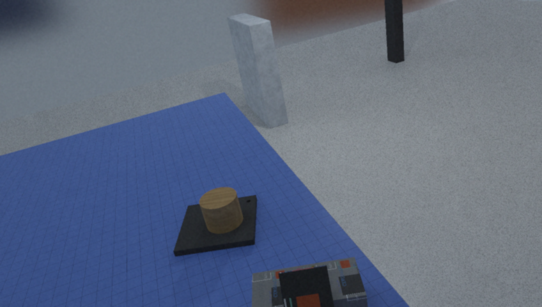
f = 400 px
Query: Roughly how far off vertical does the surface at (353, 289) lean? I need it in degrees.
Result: About 90°
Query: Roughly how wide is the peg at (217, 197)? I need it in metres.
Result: About 0.054 meters
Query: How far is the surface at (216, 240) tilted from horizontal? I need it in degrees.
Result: About 0°
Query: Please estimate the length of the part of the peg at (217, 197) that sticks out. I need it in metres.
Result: About 0.043 meters
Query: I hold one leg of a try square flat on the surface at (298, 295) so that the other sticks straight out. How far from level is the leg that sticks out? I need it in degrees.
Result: About 35°
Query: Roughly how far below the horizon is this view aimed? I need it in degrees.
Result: About 27°
